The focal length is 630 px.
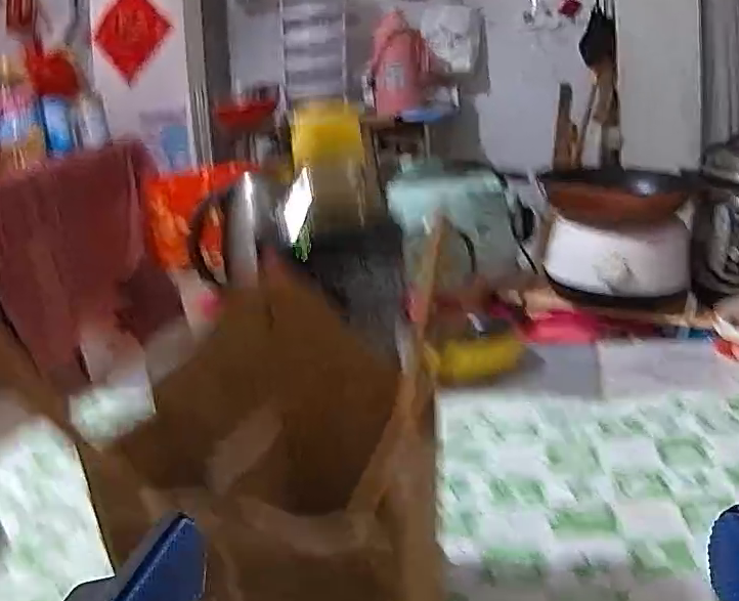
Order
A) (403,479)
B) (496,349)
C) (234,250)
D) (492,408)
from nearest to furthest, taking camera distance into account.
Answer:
1. (403,479)
2. (492,408)
3. (496,349)
4. (234,250)

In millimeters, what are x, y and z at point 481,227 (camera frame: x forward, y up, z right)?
(937, 110, 167)

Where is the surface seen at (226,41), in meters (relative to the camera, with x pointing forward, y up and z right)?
(2.551, 1.126, -0.647)

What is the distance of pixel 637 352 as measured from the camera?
0.722 metres

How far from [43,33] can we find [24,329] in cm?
184.4

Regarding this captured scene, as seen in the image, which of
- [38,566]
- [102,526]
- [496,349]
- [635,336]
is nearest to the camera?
[102,526]

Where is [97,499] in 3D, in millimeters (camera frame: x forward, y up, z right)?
(251, -85, -122)

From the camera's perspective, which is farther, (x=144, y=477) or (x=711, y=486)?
(x=711, y=486)

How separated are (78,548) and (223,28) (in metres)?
2.559

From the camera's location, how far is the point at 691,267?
34.49 inches

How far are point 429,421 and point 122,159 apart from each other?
6.826 ft

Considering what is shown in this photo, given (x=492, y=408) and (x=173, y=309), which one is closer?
(x=492, y=408)

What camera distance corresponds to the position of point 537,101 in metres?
2.322

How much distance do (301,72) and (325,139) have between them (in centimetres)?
203.8

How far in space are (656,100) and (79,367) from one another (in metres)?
2.224

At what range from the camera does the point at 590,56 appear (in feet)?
7.056

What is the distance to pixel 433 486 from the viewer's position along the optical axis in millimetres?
256

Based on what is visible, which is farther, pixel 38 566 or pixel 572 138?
pixel 572 138

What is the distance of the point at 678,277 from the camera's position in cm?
85.1

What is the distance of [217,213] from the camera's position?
1131mm

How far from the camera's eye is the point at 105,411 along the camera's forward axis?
674 millimetres

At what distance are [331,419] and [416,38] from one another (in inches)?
80.20

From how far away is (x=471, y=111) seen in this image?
238.5 centimetres
